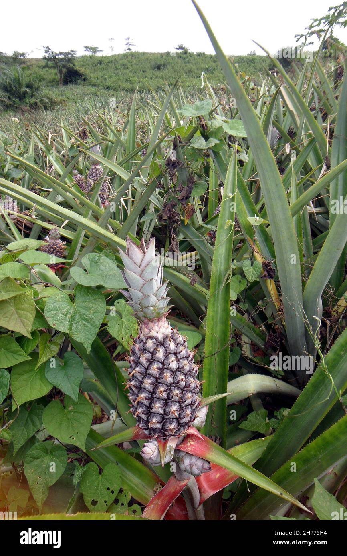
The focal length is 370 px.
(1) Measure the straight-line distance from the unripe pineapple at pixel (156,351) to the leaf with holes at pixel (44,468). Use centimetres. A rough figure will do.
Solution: About 32 centimetres.
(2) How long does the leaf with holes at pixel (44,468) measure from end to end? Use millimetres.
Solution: About 108 millimetres.
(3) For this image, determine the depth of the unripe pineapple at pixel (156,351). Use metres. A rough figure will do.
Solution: About 0.48 metres.
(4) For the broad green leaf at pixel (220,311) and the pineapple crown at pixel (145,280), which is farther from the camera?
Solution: The broad green leaf.
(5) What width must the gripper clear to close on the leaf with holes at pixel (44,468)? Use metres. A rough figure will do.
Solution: About 0.07 metres.
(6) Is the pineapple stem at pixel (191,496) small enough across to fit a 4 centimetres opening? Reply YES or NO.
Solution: YES.
